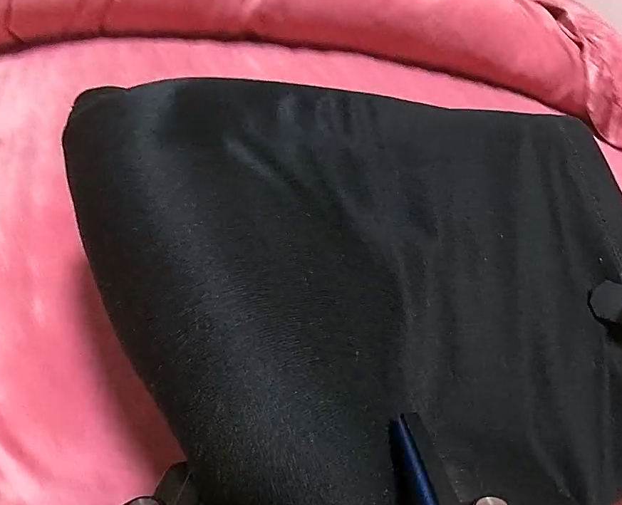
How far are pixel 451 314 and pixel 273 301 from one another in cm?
6.5

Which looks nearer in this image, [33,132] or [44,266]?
[44,266]

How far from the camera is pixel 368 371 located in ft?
0.386

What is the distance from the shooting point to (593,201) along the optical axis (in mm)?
204

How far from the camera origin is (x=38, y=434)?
180mm

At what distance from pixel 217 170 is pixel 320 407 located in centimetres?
8.0

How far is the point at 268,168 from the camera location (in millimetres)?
147

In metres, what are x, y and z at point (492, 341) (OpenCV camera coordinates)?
(0.066, 0.031, 0.146)

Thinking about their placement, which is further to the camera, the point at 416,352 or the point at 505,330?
the point at 505,330

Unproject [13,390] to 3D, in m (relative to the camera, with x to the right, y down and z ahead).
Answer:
(-0.164, 0.070, 0.190)

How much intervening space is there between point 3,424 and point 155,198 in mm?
165

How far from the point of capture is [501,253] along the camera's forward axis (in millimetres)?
170

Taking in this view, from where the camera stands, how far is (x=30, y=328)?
0.218 m

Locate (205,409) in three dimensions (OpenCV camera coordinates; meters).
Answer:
(-0.025, 0.036, 0.095)

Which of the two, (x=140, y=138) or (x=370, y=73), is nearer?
(x=140, y=138)

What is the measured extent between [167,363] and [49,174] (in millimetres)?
286

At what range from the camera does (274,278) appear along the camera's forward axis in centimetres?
12.2

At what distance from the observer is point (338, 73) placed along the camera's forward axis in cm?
56.5

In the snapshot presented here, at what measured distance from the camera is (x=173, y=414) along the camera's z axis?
0.100 metres

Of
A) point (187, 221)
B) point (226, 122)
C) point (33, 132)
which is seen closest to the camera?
point (187, 221)

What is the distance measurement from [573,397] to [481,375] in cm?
5.0

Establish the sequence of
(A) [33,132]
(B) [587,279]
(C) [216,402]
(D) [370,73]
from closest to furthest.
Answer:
(C) [216,402] → (B) [587,279] → (A) [33,132] → (D) [370,73]

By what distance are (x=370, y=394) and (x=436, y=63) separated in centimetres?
69.3
